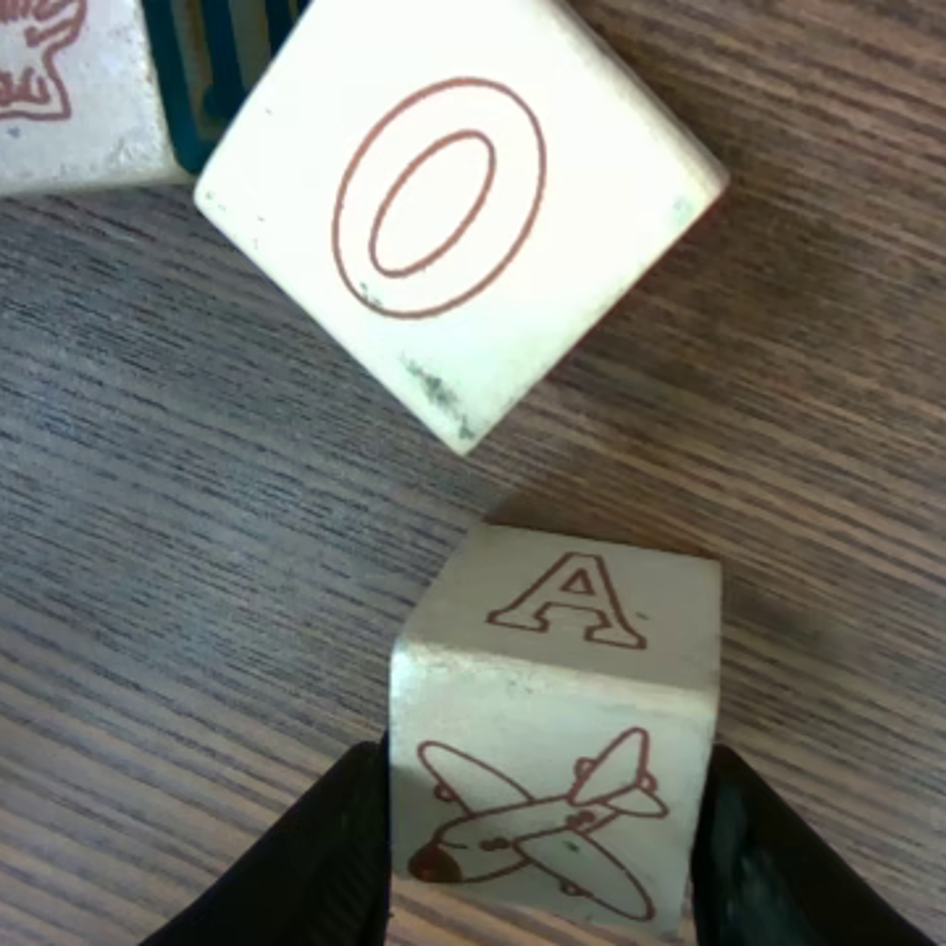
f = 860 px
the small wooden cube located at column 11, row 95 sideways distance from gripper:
left by 4 centimeters
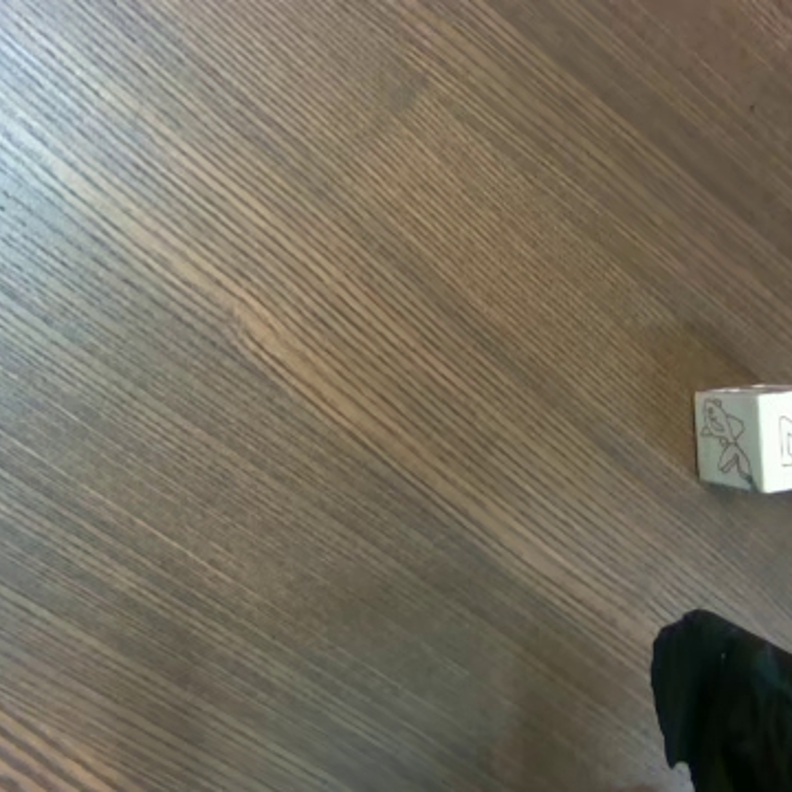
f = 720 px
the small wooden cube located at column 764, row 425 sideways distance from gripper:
right by 13 centimeters
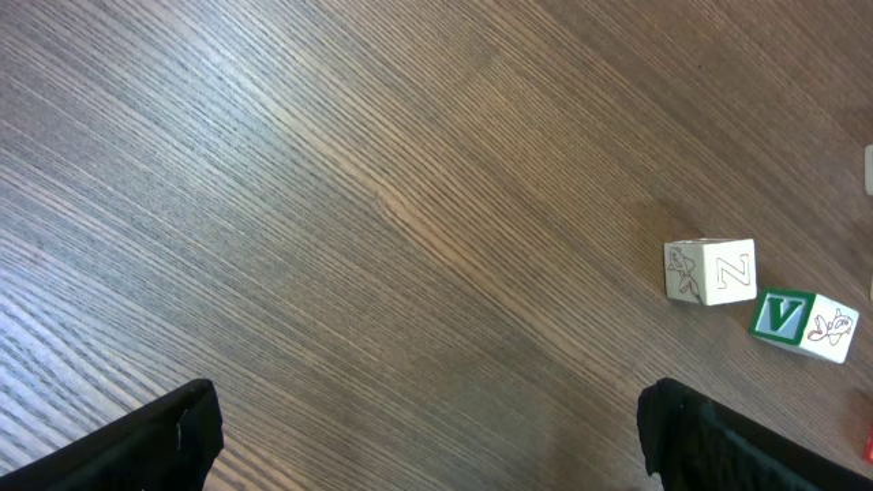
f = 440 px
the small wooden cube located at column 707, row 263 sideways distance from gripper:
right by 13 centimeters
